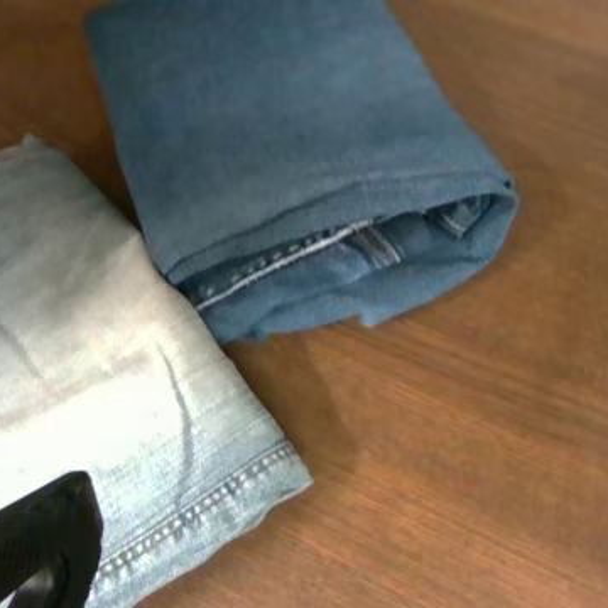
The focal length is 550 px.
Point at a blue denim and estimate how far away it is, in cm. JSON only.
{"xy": [325, 196], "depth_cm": 27.3}
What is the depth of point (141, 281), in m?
0.278
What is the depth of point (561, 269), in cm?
32.6
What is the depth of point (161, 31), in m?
0.332
